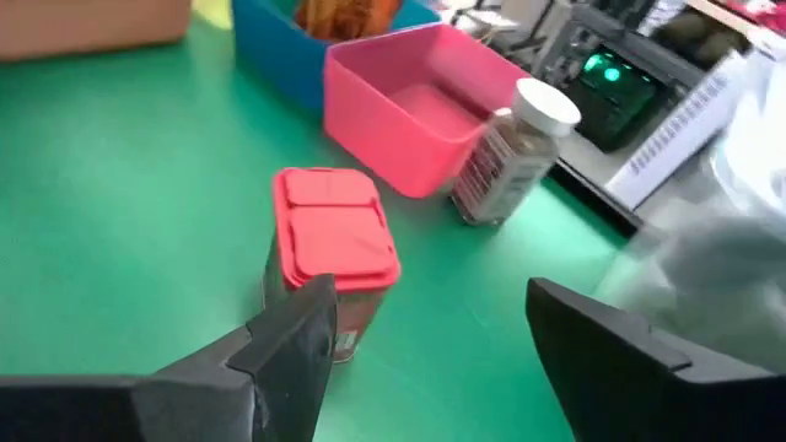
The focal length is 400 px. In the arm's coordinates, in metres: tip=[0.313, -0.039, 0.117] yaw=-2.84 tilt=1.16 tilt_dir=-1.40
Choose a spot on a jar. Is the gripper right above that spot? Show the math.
Jar: at (513, 155)
Spot straight below the gripper: (350, 431)
Offset right in the picture: about 0.084 m
Offset up in the picture: about 0.159 m
Picture right, in the arm's axes = (cos(yaw), sin(yaw)) = (cos(-2.84), sin(-2.84)) = (-0.955, -0.297)
Picture up, in the arm's axes = (-sin(yaw), cos(yaw)) = (0.297, -0.955)
Move = offset right * picture right + offset up * picture up = 0.084 * (-0.955, -0.297) + 0.159 * (0.297, -0.955) = (-0.033, -0.177) m
New position = tip + move = (0.313, -0.039) + (-0.033, -0.177) = (0.280, -0.216) m
Length of the move = sqrt((-0.033)^2 + (-0.177)^2) = 0.180 m
Lined up (within 0.02 m)? 0.180 >= 0.02, so no
